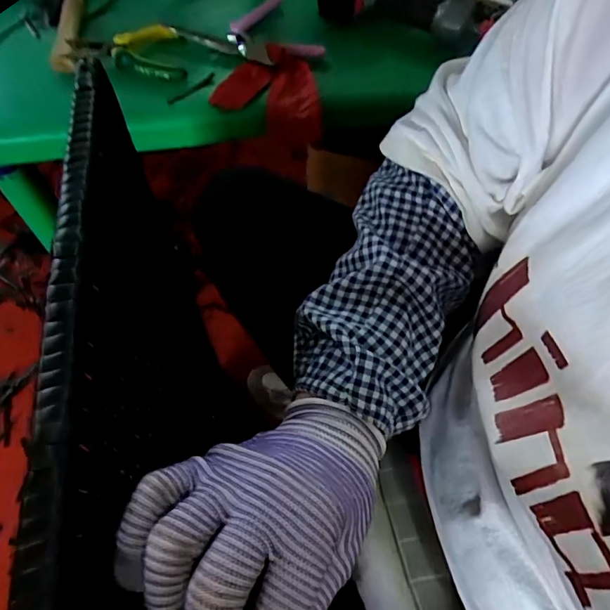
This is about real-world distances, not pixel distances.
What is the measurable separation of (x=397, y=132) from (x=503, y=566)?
0.962ft

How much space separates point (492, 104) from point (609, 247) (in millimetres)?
99

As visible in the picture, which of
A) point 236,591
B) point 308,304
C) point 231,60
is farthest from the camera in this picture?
point 231,60

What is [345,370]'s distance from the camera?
0.871 feet

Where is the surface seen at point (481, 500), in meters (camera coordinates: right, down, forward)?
(0.118, 0.131, 0.306)

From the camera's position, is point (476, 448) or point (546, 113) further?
point (476, 448)

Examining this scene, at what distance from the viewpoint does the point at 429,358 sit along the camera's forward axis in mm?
298

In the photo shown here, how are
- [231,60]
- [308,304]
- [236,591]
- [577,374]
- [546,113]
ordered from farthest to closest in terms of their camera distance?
[231,60]
[308,304]
[546,113]
[577,374]
[236,591]

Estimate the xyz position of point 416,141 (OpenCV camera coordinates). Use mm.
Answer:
(72, -105, 294)

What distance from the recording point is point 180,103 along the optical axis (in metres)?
0.527

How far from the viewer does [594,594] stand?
0.626 feet

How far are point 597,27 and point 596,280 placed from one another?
4.38 inches

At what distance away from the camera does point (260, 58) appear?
1.852 feet

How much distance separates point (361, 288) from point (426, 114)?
0.121 metres

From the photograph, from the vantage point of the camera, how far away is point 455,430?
34.3 cm

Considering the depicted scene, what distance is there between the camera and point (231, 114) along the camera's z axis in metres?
0.510

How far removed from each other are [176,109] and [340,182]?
15.35 inches

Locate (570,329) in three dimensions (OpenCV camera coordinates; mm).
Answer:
(119, 11, 205)

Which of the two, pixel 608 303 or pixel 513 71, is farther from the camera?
pixel 513 71

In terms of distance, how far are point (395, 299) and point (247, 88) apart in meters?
0.378

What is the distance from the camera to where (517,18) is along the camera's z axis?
9.55 inches

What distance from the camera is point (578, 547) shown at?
19.5cm

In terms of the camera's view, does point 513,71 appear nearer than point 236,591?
No
